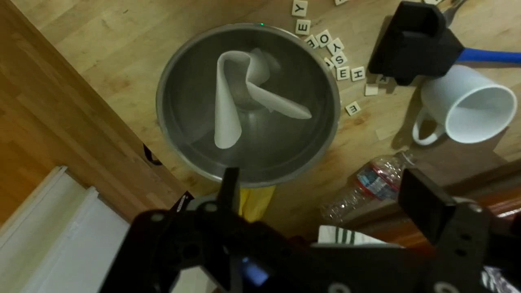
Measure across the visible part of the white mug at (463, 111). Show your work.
Actual size ≈ 10.4 cm
Endpoints: (462, 65), (465, 143)
Size in the image = √((465 - 462)² + (143 - 65)²) = 78 px
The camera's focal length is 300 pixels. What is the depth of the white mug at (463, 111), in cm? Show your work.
Distance = focal length · actual size / size in the image = 300 · 10.4 / 78 = 40.0 cm
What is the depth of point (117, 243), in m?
1.987
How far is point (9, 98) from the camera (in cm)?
156.6
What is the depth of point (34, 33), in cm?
137.4
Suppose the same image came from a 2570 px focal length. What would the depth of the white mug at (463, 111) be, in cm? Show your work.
Distance = focal length · actual size / size in the image = 2570 · 10.4 / 78 = 342.7 cm
